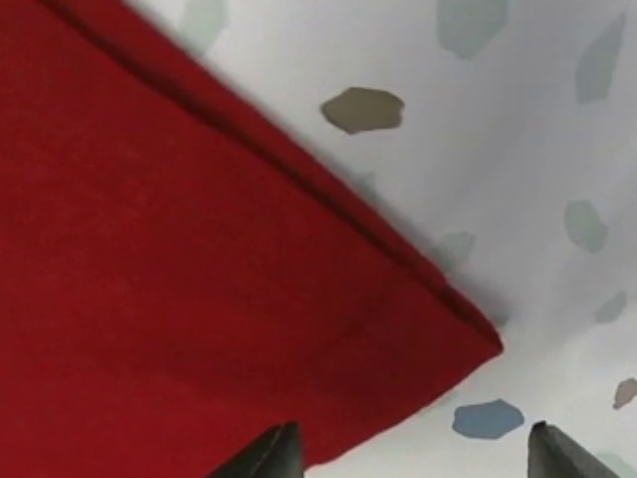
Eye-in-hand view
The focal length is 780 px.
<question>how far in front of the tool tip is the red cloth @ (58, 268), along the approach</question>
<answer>2.9 cm</answer>
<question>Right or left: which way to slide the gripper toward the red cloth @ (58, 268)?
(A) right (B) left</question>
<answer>B</answer>
